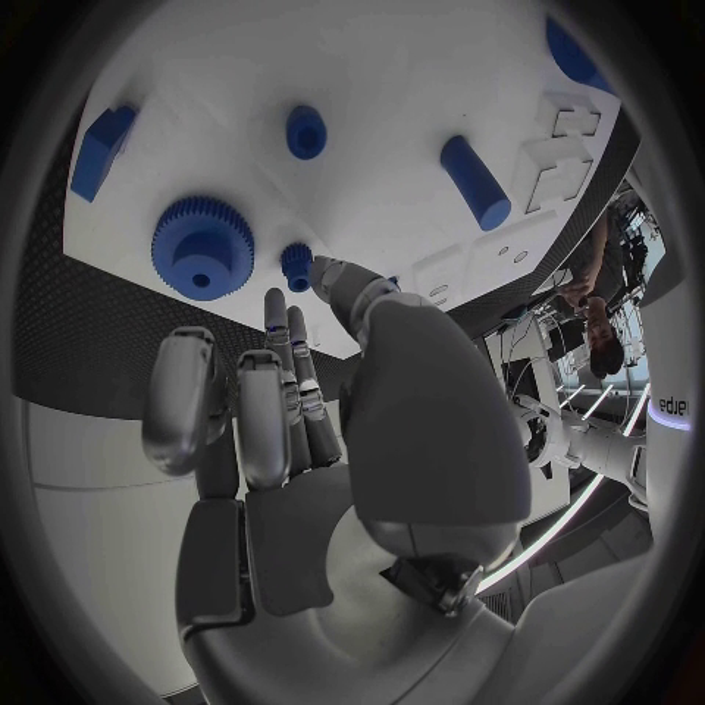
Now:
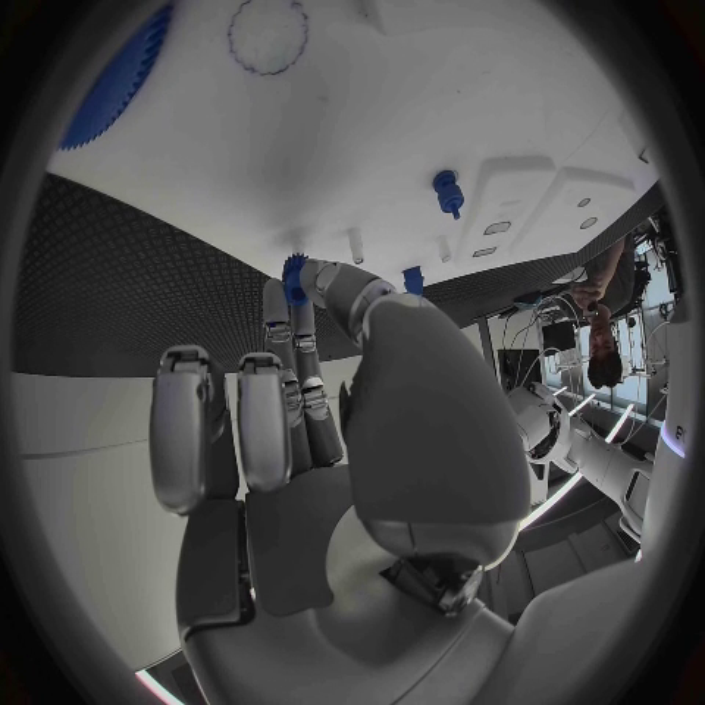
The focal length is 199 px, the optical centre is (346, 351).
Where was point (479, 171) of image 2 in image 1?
[412, 268]
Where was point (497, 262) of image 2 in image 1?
[458, 302]
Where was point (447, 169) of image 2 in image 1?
[391, 275]
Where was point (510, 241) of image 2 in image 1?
[459, 289]
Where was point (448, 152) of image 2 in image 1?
[388, 269]
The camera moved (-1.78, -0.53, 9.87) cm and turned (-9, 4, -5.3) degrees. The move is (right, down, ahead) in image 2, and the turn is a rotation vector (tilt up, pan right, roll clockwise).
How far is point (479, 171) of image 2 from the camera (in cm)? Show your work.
In image 1: (412, 268)
Lens distortion: too large to triangulate
Depth ≈ 8.5 cm
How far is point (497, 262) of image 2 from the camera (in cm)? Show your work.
In image 1: (458, 302)
Lens distortion: too large to triangulate
Depth ≈ 20.3 cm
